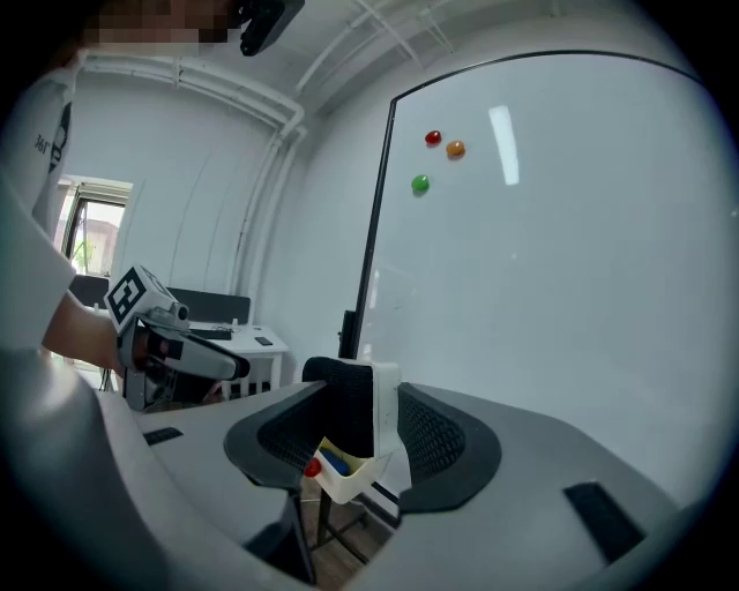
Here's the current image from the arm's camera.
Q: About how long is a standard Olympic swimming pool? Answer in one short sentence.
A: A standard Olympic swimming pool is 50 metres long.
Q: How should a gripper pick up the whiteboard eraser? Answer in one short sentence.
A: Grip it firmly by its sides and lift it steadily so nothing spills from the attached tray.
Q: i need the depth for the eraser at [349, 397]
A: The camera sees the eraser at [349, 397] at a depth of 0.10m.
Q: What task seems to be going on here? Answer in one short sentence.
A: Someone seems to be using hand-held grippers to handle a whiteboard eraser near a whiteboard.
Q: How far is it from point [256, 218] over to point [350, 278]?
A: The actual distance between point [256, 218] and point [350, 278] is close to 1.26m.
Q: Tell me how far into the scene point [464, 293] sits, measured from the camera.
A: The depth of point [464, 293] is 0.19m.
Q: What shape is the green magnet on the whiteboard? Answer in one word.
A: Round
